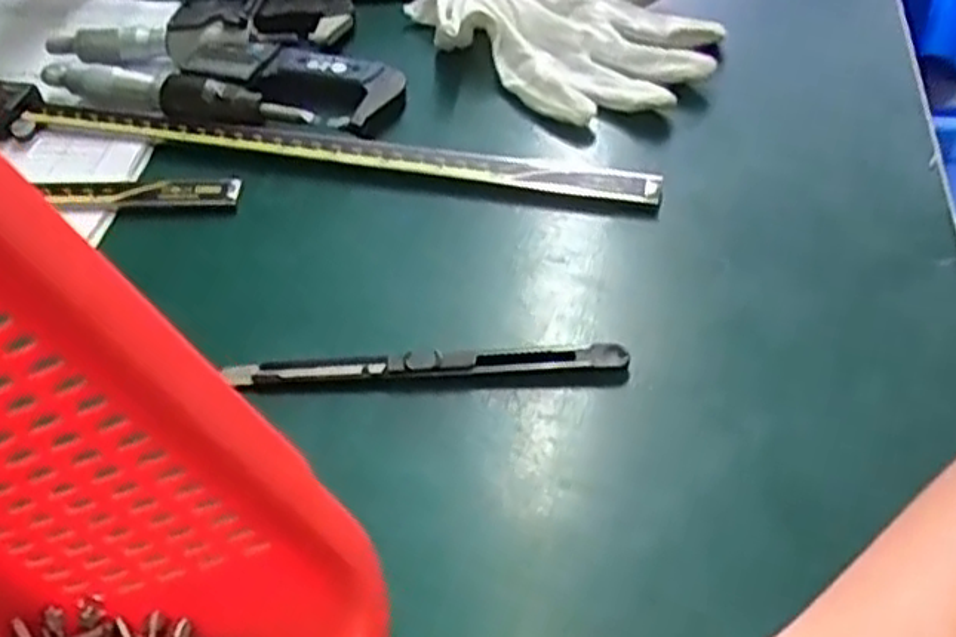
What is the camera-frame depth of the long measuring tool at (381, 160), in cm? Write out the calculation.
Edge pixels: (22, 112), (661, 192)
True size across the line of sight: about 30.0 cm
Size in the image = sqrt((661 - 22)^2 + (192 - 112)^2) = 644 px
Focal length: about 940 px
Distance = focal length * true size / size in the image = 940 * 30.0 / 644 = 43.8 cm
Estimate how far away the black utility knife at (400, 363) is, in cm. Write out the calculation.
Edge pixels: (223, 375), (631, 355)
True size across the line of sight: about 15.0 cm
Size in the image = sqrt((631 - 223)^2 + (375 - 355)^2) = 408 px
Distance = focal length * true size / size in the image = 940 * 15.0 / 408 = 34.6 cm
